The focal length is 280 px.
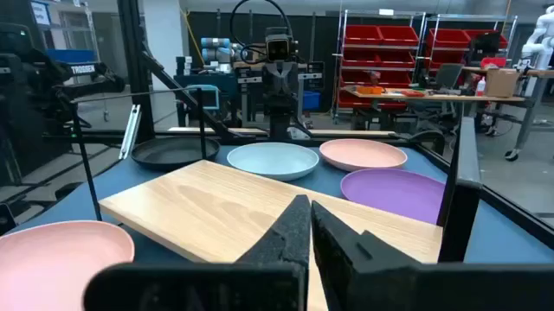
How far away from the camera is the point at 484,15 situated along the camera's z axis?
3958mm

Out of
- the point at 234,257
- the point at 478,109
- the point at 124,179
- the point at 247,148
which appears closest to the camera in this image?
the point at 234,257

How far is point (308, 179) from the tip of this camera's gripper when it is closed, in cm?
43.9

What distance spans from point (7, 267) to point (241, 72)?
47.2 centimetres

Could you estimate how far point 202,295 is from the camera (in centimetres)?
3.7

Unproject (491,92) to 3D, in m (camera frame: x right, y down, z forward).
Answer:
(2.166, -0.659, 2.850)

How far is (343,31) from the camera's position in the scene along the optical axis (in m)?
3.96

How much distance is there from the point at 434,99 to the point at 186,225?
310.6 centimetres

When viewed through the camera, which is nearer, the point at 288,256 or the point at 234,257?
the point at 288,256

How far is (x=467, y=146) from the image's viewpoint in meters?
0.19

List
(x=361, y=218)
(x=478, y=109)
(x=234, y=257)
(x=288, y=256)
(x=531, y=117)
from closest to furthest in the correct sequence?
(x=288, y=256)
(x=234, y=257)
(x=361, y=218)
(x=531, y=117)
(x=478, y=109)

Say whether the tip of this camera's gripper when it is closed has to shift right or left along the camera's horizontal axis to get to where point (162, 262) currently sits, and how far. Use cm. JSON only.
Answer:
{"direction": "left", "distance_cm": 14.9}

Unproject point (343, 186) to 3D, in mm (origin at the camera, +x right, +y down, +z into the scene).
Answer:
(108, 49, 477)

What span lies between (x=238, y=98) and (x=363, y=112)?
1264 mm

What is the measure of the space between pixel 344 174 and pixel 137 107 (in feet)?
1.73

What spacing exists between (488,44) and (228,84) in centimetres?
356.1

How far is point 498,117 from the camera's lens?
3.48 meters

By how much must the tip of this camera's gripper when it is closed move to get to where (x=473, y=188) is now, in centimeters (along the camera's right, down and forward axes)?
(8.1, -0.3, 2.3)

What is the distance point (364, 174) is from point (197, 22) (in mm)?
4388

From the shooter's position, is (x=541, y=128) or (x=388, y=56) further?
(x=388, y=56)

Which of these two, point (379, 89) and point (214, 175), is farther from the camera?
point (379, 89)

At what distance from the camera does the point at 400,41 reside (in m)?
3.82

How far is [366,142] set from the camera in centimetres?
71.4

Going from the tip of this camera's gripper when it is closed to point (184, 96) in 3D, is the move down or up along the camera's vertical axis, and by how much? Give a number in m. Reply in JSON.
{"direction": "up", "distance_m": 0.166}

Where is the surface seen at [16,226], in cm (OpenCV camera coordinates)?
(-34.9, 9.2, 36.9)

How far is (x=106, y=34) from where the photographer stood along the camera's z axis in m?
3.75

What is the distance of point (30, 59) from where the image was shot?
1.928 ft
